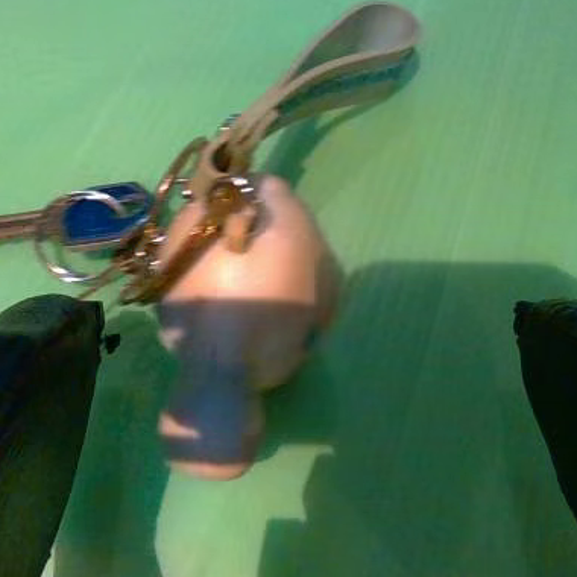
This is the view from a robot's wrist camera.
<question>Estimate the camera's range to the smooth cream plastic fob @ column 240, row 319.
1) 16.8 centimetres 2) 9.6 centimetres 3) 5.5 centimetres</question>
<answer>2) 9.6 centimetres</answer>
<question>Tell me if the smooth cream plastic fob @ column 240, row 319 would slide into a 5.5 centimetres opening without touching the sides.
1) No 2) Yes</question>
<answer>2) Yes</answer>
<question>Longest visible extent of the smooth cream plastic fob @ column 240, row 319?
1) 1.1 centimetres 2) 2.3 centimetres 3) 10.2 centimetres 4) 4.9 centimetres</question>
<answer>4) 4.9 centimetres</answer>
